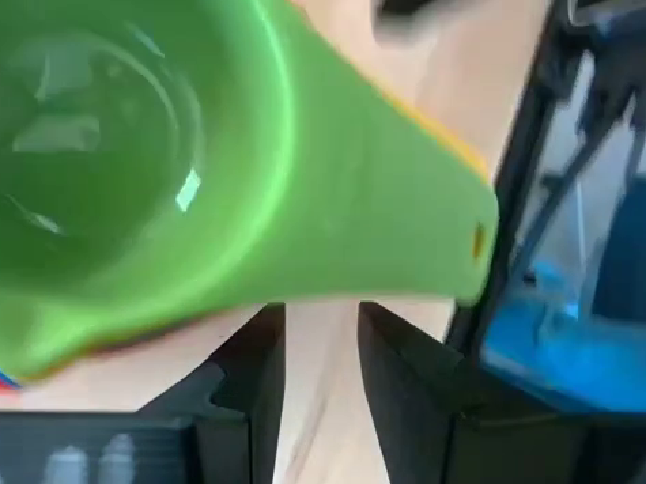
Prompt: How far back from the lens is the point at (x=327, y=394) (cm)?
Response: 15.7cm, roughly.

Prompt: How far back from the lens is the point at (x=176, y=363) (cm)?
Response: 13.0cm, roughly.

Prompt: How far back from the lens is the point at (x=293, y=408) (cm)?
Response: 15.1cm, roughly.

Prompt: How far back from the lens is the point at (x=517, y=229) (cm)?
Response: 19.6cm, roughly.

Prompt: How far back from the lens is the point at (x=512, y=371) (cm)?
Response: 19.9cm, roughly.

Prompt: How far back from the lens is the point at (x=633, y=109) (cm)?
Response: 17.1cm, roughly.

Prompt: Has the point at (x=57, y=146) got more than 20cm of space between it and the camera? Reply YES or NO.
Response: NO

